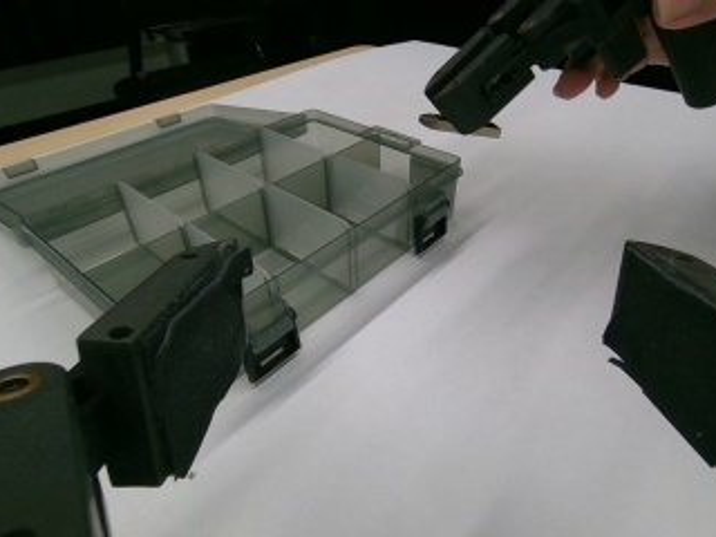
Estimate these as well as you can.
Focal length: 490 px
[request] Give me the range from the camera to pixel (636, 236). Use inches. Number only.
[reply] 11.5
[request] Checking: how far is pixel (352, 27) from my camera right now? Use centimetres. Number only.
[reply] 138.4
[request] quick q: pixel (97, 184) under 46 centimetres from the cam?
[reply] yes
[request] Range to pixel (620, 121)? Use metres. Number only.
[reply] 0.447
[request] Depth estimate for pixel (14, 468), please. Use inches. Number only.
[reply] 2.1
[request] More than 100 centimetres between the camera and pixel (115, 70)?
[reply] yes
